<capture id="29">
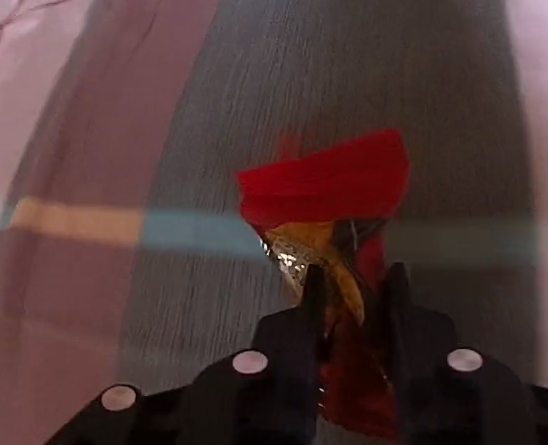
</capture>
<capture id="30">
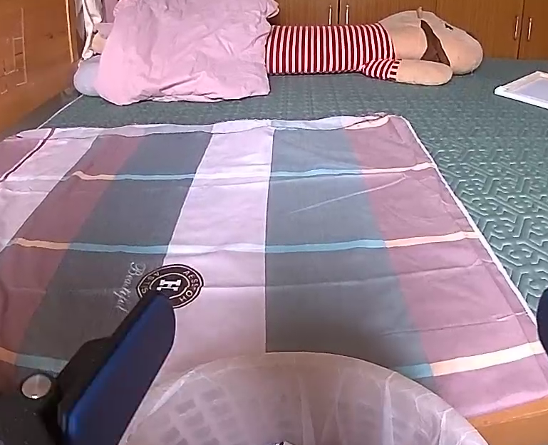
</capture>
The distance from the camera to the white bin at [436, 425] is 10.3 inches.
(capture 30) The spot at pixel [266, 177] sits 29.4 inches from the camera.
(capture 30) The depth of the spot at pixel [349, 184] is 27.9 inches.
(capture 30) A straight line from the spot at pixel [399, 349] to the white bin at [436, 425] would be 6.4 inches long.
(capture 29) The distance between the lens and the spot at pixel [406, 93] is 6.5 inches.
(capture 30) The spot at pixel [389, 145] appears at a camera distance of 32.4 inches.
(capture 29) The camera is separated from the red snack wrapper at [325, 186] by 5.0 inches.
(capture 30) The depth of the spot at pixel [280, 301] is 19.6 inches.
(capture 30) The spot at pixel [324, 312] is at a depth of 18.8 inches.
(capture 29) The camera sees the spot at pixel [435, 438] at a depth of 2.7 inches.
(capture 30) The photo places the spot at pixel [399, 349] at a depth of 16.6 inches.
